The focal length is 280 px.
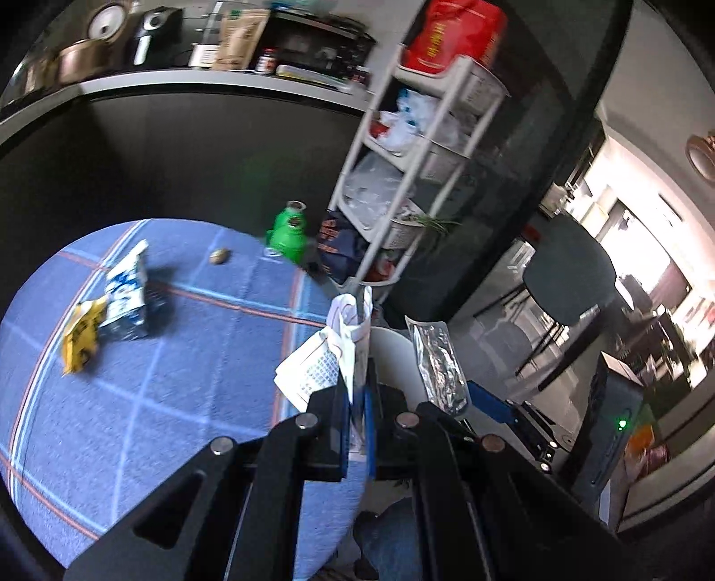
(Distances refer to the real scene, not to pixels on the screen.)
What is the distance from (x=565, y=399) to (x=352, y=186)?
1959 mm

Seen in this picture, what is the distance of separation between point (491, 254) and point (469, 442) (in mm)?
876

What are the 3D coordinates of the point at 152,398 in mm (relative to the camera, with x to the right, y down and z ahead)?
(-211, 104, 210)

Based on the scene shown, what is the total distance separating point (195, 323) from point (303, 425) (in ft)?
0.93

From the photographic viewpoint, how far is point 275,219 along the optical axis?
48.50 inches

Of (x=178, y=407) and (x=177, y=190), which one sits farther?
(x=177, y=190)

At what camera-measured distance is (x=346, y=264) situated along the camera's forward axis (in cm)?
105.3

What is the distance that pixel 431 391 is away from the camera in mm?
200

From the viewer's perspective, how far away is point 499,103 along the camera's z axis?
63.6 centimetres

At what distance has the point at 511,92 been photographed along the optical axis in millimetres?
608

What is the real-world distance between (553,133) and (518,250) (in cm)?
319.3

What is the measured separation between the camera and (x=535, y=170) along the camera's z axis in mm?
629

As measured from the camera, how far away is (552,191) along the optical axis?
156.2cm

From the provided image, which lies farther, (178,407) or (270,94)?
(270,94)

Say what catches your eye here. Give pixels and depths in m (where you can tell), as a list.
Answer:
- yellow wrapper (82, 335)
- round table (178, 379): 0.238 m
- blue-and-white carton (128, 300): 0.236 m
- leaflet (332, 352)
- small brown nut-like scrap (220, 256): 0.367 m

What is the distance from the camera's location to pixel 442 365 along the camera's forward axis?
216mm

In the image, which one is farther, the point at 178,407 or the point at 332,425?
the point at 178,407

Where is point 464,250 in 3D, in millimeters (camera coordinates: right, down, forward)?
(363, -161, 888)
